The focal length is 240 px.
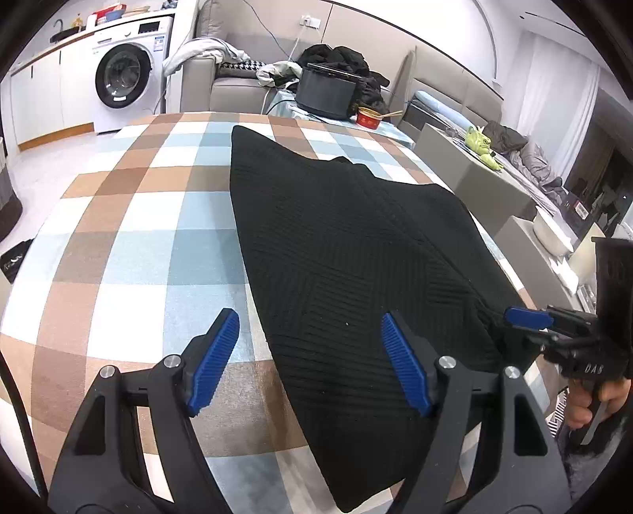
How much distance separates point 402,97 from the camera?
205.4cm

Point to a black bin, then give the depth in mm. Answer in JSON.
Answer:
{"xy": [328, 93], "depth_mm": 965}

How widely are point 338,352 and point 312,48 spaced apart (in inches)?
91.57

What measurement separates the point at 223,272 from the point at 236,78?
179.6 centimetres

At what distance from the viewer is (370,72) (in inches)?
56.61

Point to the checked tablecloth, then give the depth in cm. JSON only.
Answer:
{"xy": [150, 245], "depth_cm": 21.0}

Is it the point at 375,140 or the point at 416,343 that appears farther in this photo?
the point at 375,140

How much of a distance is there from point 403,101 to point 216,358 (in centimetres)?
271.4

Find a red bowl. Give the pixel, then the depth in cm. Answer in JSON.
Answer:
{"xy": [370, 117], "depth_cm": 108.3}

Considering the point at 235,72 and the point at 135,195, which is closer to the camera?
the point at 135,195

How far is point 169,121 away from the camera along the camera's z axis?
433mm

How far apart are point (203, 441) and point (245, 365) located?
6.9cm

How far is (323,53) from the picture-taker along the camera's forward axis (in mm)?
1612

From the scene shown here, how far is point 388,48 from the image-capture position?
1.786 metres

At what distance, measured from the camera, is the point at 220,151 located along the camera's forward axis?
1.207 feet

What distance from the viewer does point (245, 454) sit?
0.379ft

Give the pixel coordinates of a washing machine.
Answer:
[127, 75]

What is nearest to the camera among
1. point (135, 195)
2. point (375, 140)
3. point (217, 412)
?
point (217, 412)

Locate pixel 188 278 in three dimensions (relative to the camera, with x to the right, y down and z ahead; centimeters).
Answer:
(-11.0, 2.7, 20.0)

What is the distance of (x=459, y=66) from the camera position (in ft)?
6.189

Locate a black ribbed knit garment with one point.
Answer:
[348, 253]

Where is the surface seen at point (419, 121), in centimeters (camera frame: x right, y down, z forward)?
(110.9, -129.3, 206.1)
